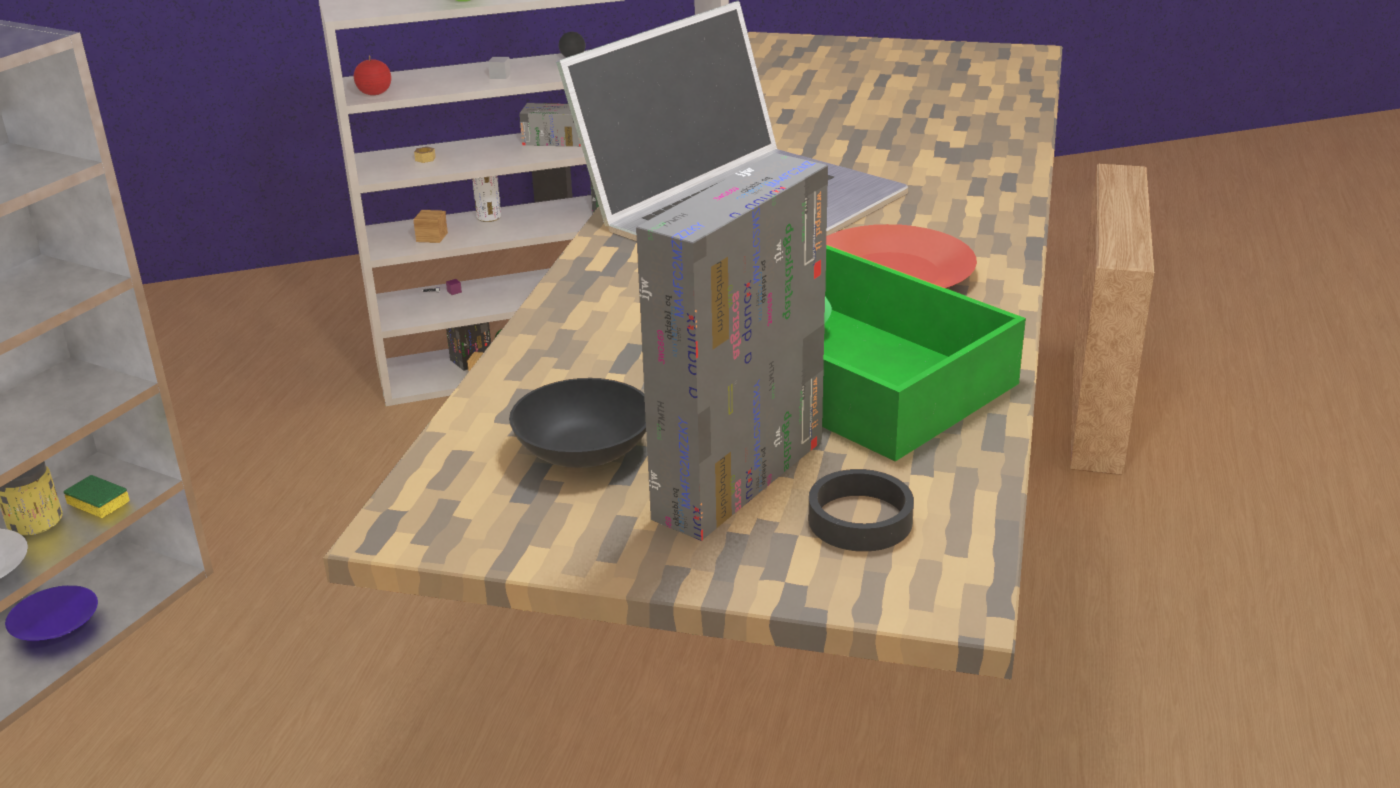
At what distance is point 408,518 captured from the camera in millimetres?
1245

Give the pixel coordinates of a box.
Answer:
[732,339]

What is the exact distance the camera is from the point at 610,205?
5.818 ft

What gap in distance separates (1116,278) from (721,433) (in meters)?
1.600

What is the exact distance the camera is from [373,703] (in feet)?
7.417

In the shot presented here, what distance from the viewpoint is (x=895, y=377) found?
143.6 centimetres

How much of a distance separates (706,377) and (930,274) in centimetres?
58.6

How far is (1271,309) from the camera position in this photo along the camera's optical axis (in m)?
3.377

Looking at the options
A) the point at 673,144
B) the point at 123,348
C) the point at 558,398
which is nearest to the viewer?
the point at 558,398

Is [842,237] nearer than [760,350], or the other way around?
[760,350]

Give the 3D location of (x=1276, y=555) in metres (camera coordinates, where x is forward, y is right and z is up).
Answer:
(2.541, 1.045, -0.293)

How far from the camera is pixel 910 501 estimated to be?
120.8 cm

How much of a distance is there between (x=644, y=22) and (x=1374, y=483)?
2.103 meters

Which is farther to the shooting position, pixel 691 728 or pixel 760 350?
pixel 691 728

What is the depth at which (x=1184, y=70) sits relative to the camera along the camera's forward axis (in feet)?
14.021

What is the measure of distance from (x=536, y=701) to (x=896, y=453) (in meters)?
1.141

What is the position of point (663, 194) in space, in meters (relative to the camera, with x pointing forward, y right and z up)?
(1.839, -0.048, 0.262)

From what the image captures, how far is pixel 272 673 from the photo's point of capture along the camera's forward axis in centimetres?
232.9
